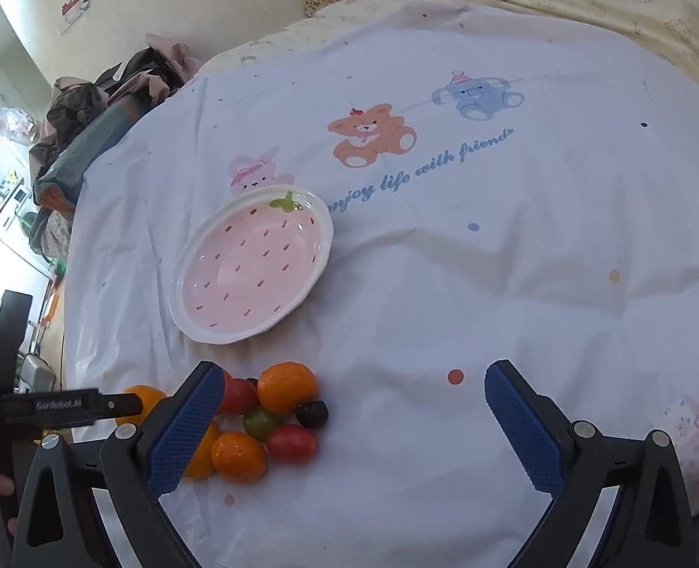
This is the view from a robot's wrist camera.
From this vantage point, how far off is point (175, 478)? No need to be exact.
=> ~68mm
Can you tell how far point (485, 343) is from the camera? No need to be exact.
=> ~206mm
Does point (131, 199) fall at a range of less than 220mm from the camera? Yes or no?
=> no
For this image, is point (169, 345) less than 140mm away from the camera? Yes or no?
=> no
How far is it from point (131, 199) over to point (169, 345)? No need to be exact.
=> ~346mm
